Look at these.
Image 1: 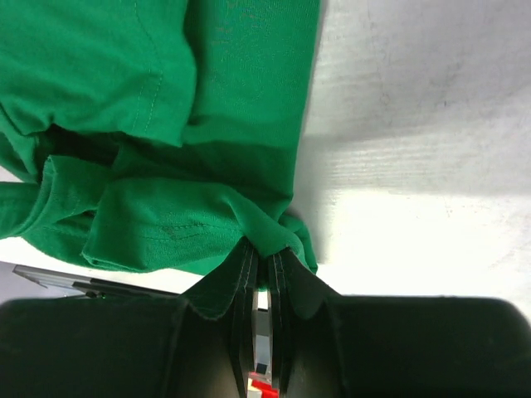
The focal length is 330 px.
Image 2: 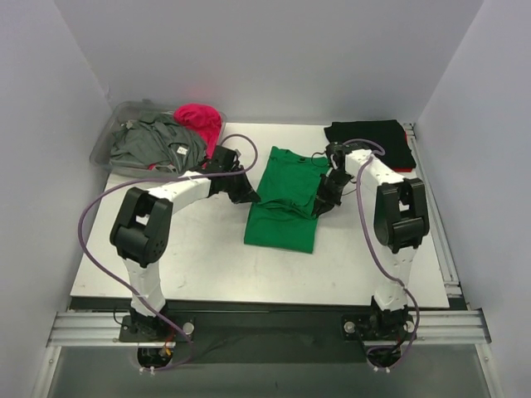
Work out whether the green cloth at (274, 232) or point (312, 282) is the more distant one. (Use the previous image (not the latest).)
green cloth at (274, 232)
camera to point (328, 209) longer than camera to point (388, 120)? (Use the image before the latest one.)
Yep.
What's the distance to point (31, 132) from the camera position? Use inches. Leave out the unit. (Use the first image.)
6.2
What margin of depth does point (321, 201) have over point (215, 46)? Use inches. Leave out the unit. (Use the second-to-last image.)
2.9
